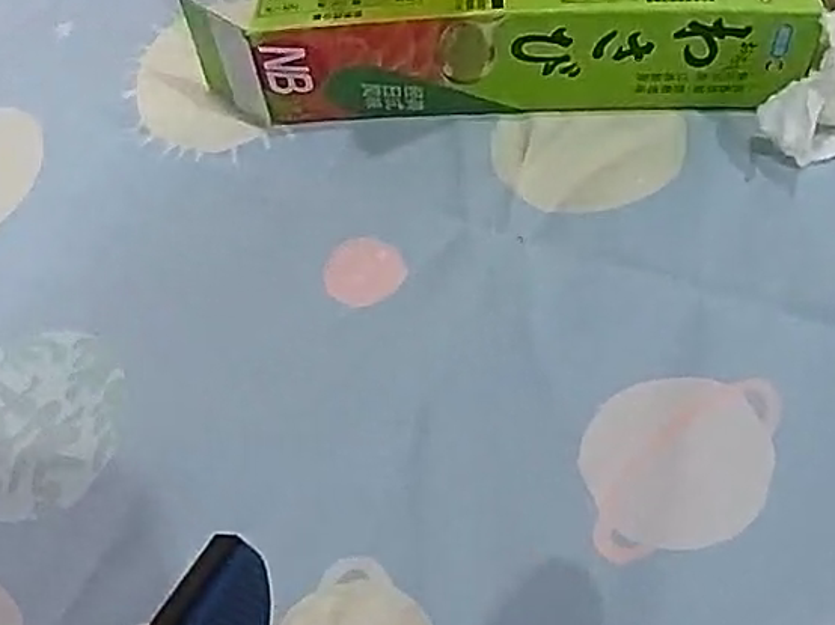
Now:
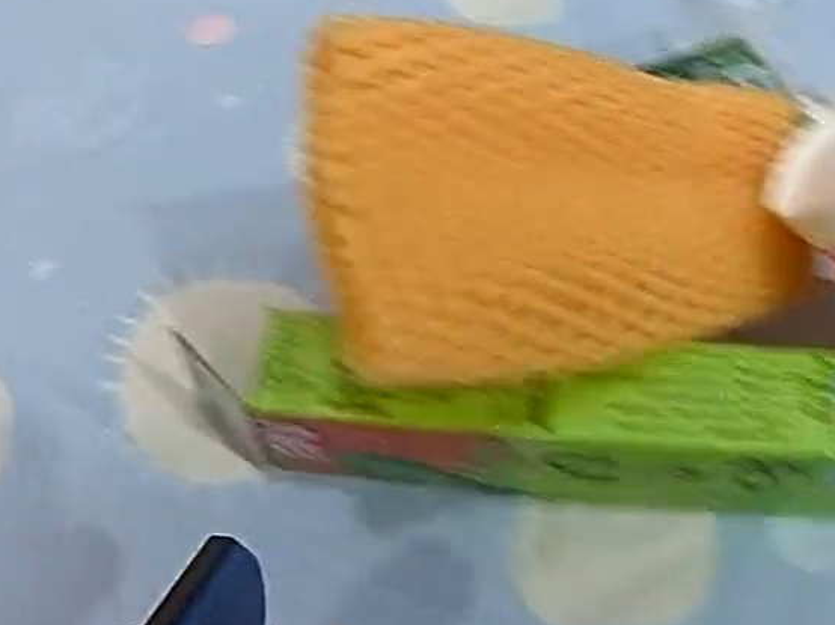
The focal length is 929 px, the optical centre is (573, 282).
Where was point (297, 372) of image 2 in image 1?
[287, 2]
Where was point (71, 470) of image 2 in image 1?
[97, 165]
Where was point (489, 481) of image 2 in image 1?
[465, 90]
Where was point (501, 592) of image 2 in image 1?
[487, 184]
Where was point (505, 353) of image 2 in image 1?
out of view
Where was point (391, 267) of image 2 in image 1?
out of view
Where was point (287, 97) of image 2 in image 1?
out of view
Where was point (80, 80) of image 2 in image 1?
out of view
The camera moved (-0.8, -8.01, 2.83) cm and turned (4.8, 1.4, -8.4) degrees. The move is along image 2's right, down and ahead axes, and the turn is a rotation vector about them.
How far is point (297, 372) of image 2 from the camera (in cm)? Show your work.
In image 1: (287, 2)
Lens distortion: too large to triangulate
Depth by eye ≈ 19.1 cm
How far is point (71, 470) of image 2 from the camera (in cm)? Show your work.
In image 1: (97, 165)
Lens distortion: too large to triangulate
Depth by eye ≈ 20.5 cm
